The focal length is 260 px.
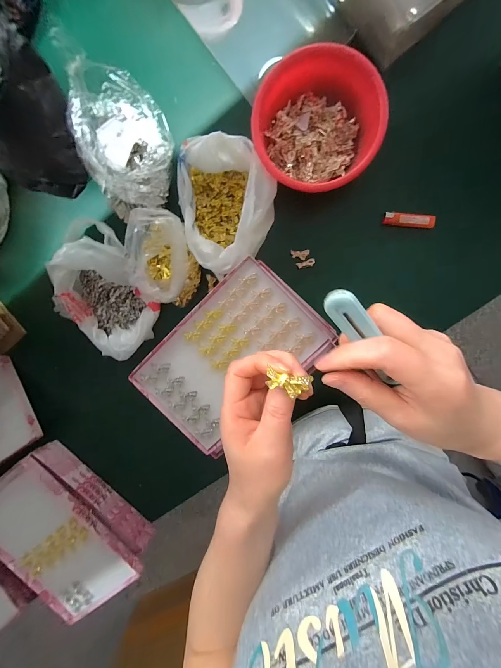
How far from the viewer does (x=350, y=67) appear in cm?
37.6

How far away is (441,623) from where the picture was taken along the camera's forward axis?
0.155m

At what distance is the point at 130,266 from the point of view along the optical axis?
41.7 cm

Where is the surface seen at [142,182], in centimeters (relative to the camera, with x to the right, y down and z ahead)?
(-18.7, -26.4, 45.8)

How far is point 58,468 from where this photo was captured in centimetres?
52.0

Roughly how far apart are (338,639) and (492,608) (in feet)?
0.309

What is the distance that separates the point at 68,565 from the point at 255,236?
0.721m

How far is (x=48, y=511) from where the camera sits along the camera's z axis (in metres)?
0.515

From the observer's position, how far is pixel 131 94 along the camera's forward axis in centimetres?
42.4

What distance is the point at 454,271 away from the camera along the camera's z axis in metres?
0.677

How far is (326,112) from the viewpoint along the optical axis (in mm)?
429

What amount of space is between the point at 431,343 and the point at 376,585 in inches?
6.76

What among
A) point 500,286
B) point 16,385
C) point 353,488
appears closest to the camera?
point 353,488

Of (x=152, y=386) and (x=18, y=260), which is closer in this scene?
(x=152, y=386)

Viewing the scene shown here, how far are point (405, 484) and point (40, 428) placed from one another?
0.636m

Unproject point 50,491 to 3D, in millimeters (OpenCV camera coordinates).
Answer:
(-385, 303, 506)

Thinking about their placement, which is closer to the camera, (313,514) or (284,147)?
(313,514)

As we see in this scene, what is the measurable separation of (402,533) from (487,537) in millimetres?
51

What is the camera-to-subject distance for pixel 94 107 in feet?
1.395

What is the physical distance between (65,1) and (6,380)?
2.236ft

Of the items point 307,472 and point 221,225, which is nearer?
point 307,472

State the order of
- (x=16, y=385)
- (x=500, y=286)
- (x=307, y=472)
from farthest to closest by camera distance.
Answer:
(x=500, y=286)
(x=16, y=385)
(x=307, y=472)

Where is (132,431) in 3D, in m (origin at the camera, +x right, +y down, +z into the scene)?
(-0.291, 0.241, 0.651)
